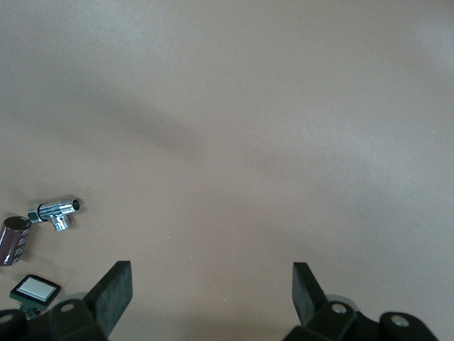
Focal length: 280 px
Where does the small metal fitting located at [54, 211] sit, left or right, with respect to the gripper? left
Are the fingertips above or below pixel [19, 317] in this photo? above
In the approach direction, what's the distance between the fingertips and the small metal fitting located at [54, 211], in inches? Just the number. 7.2
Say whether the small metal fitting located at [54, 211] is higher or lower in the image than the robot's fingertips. higher
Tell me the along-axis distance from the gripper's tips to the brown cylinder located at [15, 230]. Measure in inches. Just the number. 7.2
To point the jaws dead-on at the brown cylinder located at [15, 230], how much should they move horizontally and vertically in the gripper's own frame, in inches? 10.4 left / 1.1 down
